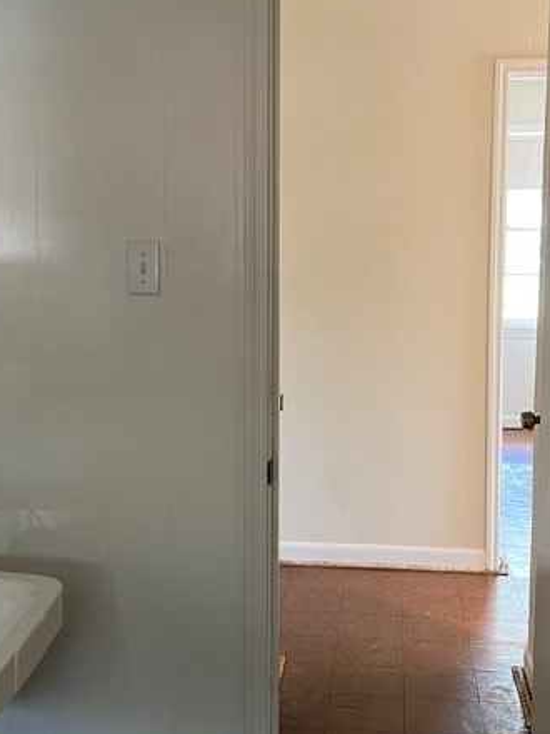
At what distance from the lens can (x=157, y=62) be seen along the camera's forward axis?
1.87 metres

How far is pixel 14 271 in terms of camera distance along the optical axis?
6.48ft

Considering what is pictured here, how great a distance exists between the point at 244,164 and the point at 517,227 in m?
4.70

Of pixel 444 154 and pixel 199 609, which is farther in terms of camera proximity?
pixel 444 154

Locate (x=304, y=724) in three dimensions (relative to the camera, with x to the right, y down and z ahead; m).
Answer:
(0.08, 1.04, 2.69)

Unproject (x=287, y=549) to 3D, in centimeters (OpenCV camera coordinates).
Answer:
(5, 77, 391)

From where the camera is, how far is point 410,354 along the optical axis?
3740mm

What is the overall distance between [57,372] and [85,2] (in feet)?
2.58

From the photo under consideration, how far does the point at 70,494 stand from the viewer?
204 centimetres

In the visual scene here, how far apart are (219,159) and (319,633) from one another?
1.98 metres

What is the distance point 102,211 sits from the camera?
192 centimetres

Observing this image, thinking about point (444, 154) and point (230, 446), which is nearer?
point (230, 446)

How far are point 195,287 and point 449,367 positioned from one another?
79.2 inches

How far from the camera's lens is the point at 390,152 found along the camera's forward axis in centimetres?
361

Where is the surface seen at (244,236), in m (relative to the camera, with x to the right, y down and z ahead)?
(-0.06, -0.27, 1.89)

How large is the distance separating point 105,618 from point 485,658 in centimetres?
154

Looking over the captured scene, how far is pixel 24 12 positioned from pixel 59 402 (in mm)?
833

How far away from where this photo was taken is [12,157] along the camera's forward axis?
6.36 ft

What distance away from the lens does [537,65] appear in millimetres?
3462

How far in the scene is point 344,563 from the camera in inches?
153

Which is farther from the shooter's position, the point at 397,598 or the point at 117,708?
the point at 397,598
